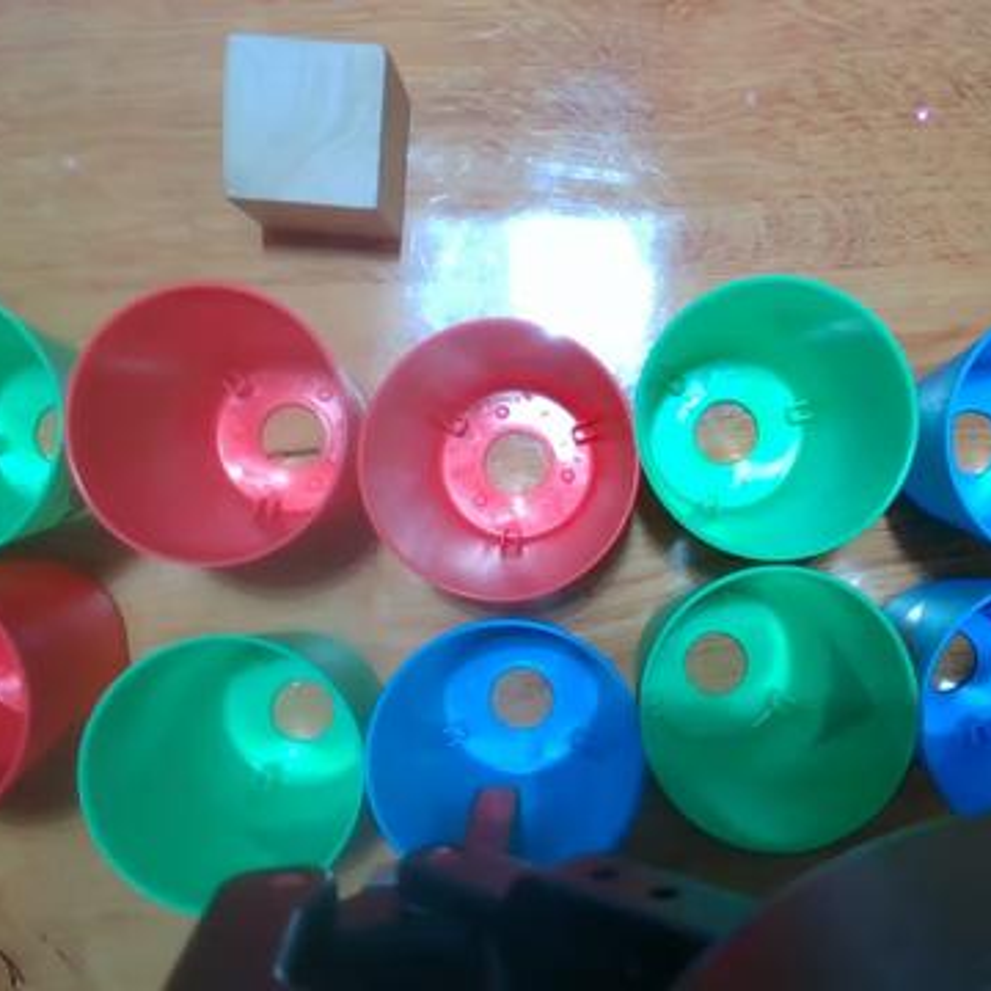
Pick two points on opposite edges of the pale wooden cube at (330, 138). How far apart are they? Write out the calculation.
True size ≈ 5.6 cm
Edge pixels: (224, 133), (405, 142)
Size in pixels = √((405 - 224)² + (142 - 133)²) = 181 px
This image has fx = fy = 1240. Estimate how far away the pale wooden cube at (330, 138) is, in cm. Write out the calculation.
Depth = focal length · true size / size in pixels = 1240 · 5.6 / 181 = 38.4 cm
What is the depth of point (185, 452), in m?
0.400
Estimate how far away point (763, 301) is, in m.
0.348
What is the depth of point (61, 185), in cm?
42.5
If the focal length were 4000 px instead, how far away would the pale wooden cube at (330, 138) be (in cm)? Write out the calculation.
Depth = focal length · true size / size in pixels = 4000 · 5.6 / 181 = 123.8 cm
